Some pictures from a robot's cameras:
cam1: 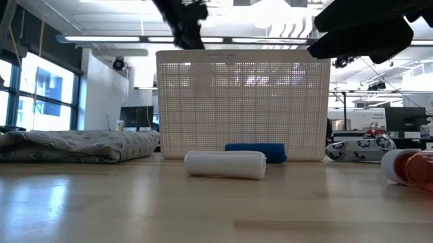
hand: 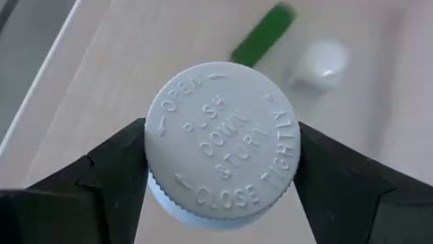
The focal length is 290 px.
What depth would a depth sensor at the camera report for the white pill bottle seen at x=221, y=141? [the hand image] 94 mm
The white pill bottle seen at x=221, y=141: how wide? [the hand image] 51 mm
